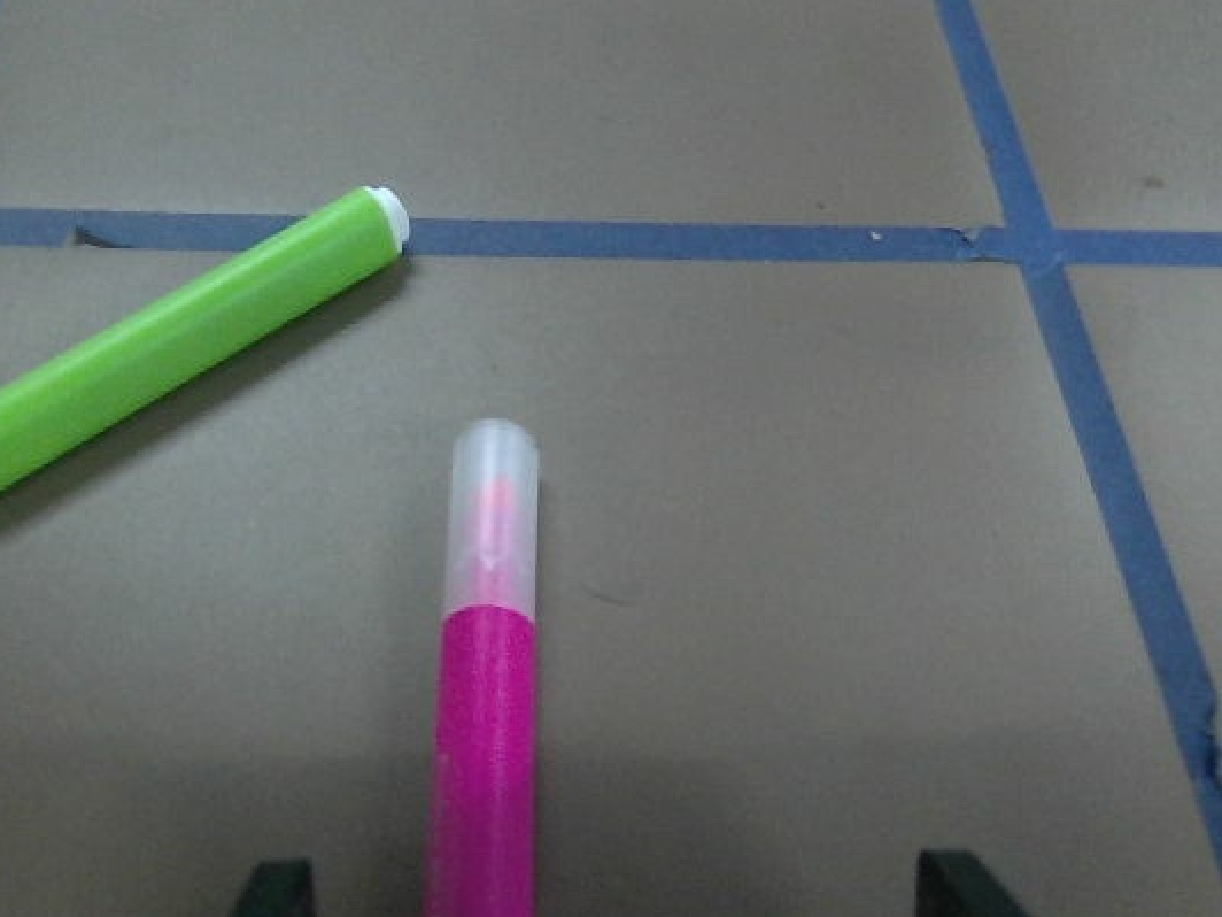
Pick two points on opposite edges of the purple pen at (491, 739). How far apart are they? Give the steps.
True size ≈ 1.5 cm
Opposite edges: (438, 737), (534, 741)
Size in the image = √((534 - 438)² + (741 - 737)²) = 96 px
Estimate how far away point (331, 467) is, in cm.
19.8
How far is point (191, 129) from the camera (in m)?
0.237
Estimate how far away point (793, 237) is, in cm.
23.1
